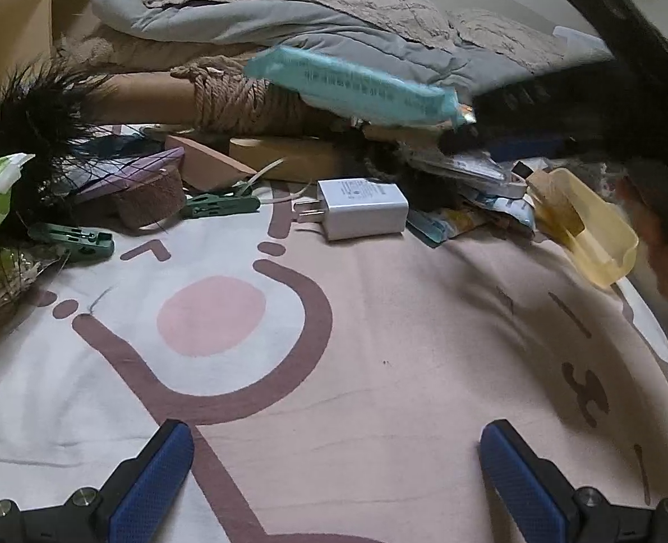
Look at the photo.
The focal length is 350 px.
the depth at the point at (612,277)? No need to be exact. Use a full sentence.
In camera coordinates, the point at (612,277) has a depth of 21 cm.
Is the point at (367,215) in excess of 24 cm from the lens? Reply YES or NO.
NO
Which would the camera see as farther away: the point at (98,118) or the point at (91,491)? Use a full sentence.
Of the point at (98,118) and the point at (91,491), the one sitting further away is the point at (98,118).
